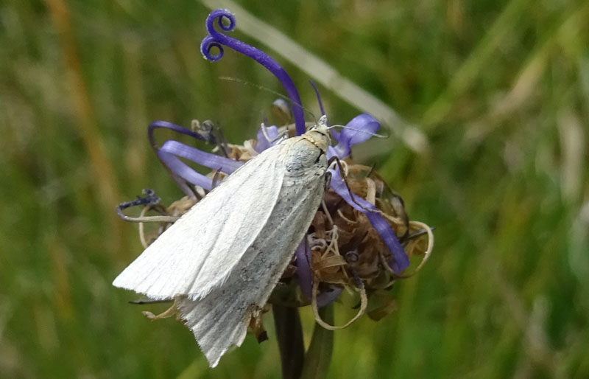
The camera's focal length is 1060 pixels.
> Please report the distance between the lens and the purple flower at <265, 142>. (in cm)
6.0 cm.
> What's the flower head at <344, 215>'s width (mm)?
16 mm.
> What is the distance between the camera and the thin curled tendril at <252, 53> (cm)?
5.5 cm.
